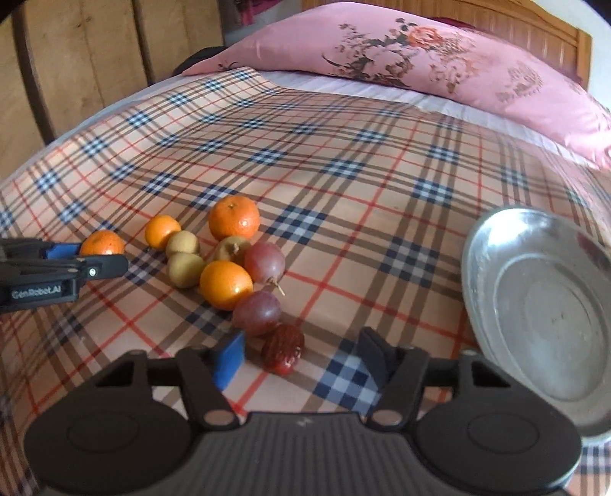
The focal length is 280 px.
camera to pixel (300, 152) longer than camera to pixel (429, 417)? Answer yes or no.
yes
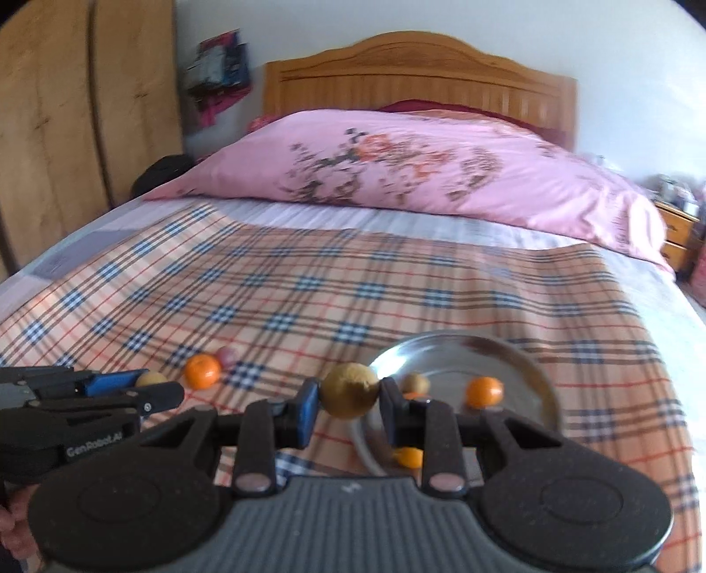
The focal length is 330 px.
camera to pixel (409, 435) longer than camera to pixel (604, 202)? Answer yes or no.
no
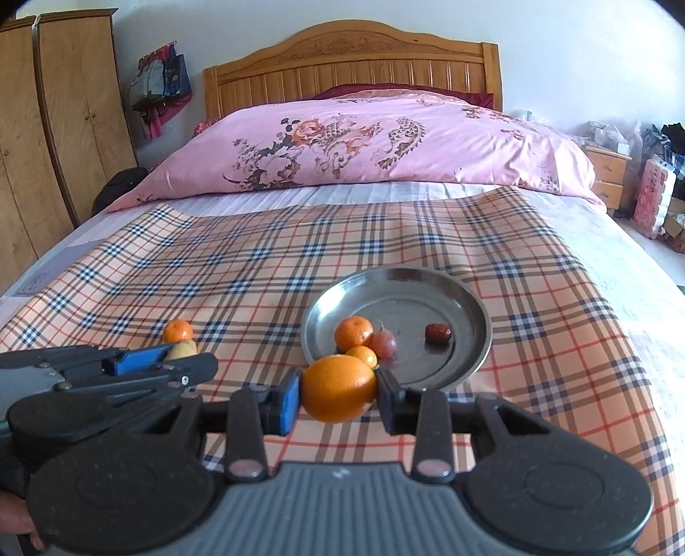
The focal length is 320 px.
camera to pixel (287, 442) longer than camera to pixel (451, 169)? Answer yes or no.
no
